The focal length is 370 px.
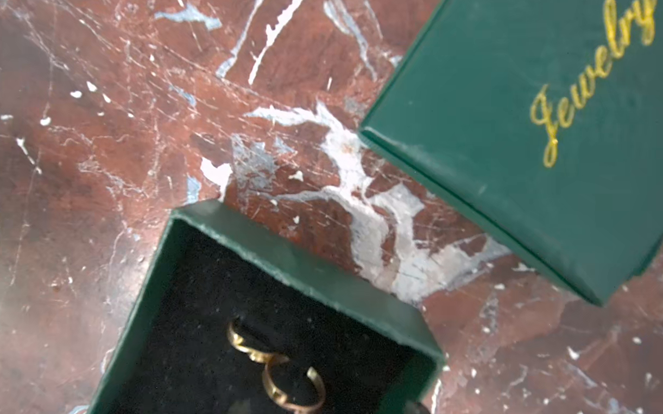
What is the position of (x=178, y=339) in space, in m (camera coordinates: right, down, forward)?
(-0.051, 0.041, 0.119)

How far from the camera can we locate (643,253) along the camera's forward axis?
0.103 meters

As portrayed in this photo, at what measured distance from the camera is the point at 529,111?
0.322 feet

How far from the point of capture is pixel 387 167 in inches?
4.87

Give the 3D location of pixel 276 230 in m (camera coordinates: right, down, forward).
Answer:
(-0.019, 0.008, 0.128)

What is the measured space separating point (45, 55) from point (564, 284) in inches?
7.07

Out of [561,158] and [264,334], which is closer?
[561,158]

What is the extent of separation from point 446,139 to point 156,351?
11.0 cm

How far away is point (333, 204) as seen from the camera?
12.6 cm

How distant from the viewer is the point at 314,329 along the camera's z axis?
121mm

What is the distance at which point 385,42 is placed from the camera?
0.389 feet

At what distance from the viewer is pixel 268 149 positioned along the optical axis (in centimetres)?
12.4

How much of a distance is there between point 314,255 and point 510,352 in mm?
76

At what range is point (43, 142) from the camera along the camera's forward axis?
0.415 feet

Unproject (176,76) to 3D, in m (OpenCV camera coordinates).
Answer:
(-0.052, -0.041, 0.122)

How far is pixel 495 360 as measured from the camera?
0.431 ft

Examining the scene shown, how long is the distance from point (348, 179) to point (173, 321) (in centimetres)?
7.2

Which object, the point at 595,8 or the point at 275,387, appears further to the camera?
the point at 275,387

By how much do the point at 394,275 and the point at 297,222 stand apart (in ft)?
0.124

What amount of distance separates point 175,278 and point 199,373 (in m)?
0.031
